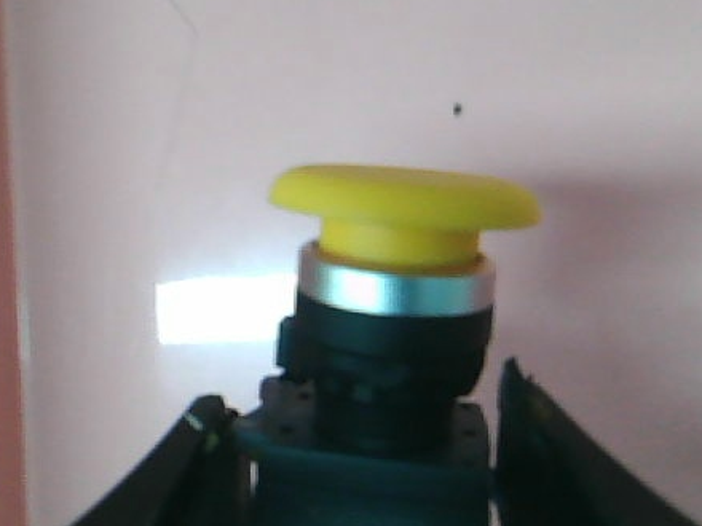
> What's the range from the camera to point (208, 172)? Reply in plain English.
Roughly 226 mm from the viewpoint.
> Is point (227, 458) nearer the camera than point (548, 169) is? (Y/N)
Y.
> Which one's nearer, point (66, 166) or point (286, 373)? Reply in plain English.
point (286, 373)
